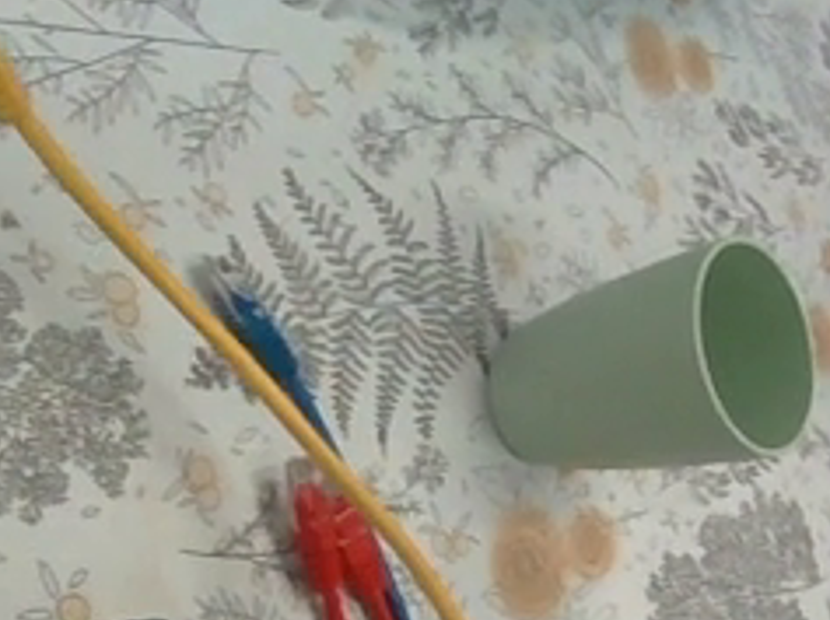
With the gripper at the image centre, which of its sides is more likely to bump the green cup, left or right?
Right

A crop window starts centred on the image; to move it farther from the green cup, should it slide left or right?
Left

